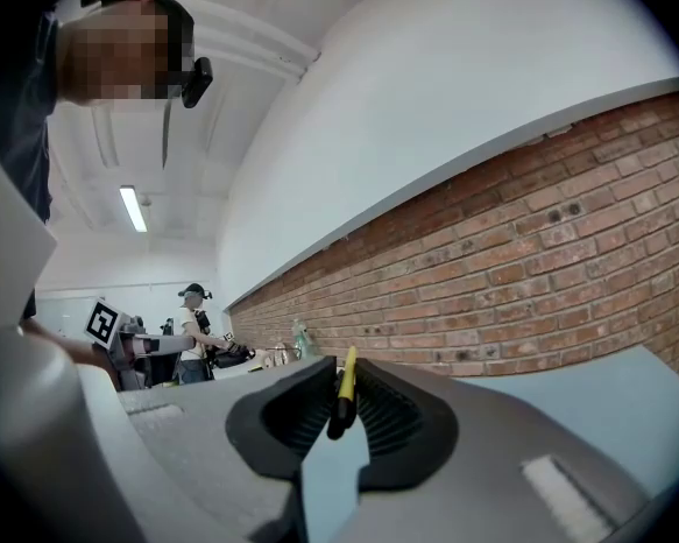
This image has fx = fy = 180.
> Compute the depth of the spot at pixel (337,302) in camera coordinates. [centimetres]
91.5 cm
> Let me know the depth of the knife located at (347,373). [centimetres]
10.6 cm
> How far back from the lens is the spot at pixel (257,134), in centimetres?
149.8 cm
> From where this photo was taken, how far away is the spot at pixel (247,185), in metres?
1.641 m
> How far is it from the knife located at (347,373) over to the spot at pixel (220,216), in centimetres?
371.7 cm
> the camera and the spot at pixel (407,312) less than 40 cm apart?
nope
